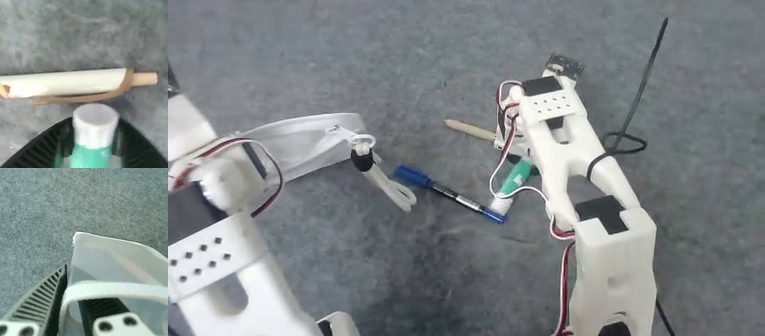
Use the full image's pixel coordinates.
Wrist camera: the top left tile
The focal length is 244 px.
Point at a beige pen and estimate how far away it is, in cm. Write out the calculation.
Position in the image: (28, 87)
Opposite edges: (37, 73), (39, 103)
Apparent size = √((39 − 37)² + (103 − 73)²) = 30 px
Real size ≈ 1.4 cm
Depth = focal length × real size ÷ apparent size = 244 × 1.4 ÷ 30 = 11.4 cm
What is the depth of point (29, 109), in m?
0.127
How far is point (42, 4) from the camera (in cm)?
10.6
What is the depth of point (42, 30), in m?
0.110
